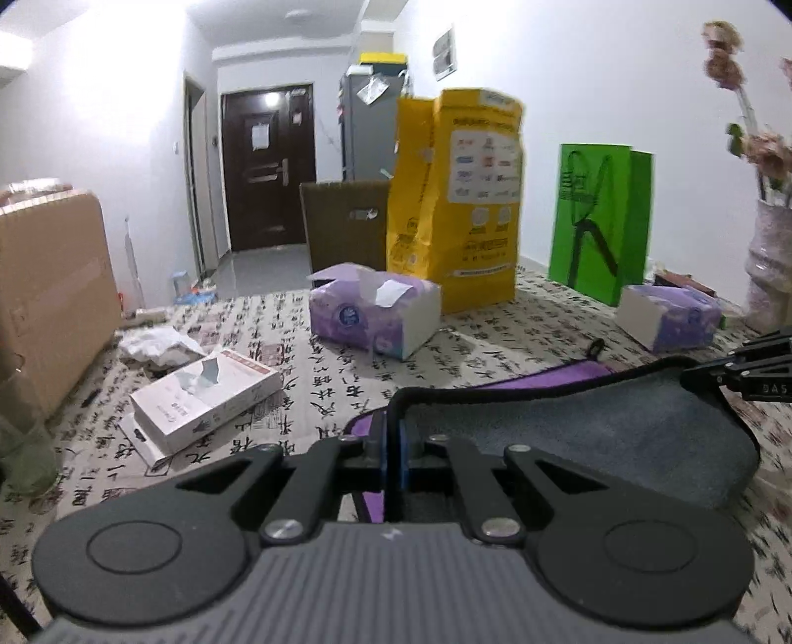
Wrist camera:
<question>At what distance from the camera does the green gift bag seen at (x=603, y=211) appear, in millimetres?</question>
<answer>Roughly 527 mm</answer>
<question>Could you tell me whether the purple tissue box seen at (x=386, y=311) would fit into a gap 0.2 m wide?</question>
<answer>Yes</answer>
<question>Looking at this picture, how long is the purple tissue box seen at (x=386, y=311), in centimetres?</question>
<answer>Roughly 16.0 cm</answer>
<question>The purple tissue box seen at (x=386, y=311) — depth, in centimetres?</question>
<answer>Roughly 38.3 cm</answer>
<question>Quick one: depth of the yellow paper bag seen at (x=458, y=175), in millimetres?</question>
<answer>Roughly 423 mm</answer>
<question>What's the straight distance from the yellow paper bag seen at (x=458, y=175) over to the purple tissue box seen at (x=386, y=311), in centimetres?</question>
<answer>Roughly 19.5 cm</answer>
